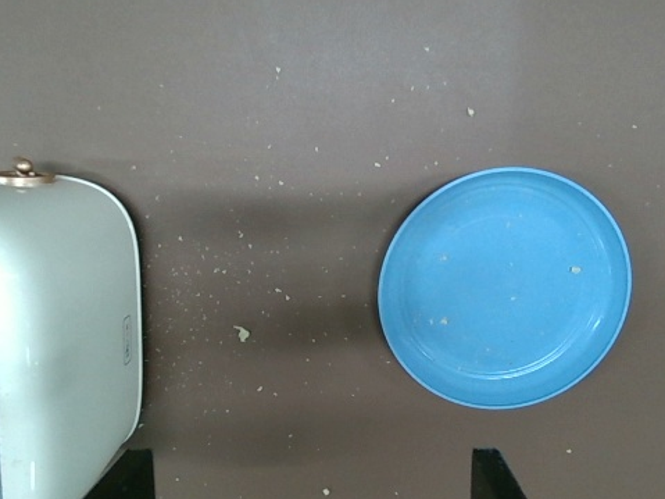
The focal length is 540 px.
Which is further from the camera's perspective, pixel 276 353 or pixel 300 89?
pixel 276 353

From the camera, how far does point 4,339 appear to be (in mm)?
280

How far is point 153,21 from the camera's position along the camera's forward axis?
1.299 feet

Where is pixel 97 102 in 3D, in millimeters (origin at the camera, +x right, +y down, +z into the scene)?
(-176, -110, 409)

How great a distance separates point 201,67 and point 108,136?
0.089 meters

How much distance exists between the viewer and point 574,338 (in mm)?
438

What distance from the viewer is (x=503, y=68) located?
40.2cm

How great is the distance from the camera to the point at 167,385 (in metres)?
0.461

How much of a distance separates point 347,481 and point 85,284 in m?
0.290

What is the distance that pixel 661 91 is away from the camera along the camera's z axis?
0.404m

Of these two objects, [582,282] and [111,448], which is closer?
[111,448]

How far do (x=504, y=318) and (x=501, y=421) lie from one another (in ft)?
0.328

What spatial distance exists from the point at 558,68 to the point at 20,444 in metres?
0.432

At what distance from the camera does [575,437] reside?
1.549ft

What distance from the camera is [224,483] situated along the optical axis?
48.3 centimetres

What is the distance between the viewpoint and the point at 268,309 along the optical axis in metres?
0.445

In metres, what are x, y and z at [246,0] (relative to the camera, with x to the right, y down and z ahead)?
(-0.062, -0.180, 0.392)

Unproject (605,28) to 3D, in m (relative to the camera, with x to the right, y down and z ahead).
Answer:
(0.204, -0.165, 0.395)

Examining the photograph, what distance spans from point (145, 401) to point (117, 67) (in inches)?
10.71

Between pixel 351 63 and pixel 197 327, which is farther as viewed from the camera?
pixel 197 327

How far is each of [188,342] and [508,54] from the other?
1.120ft
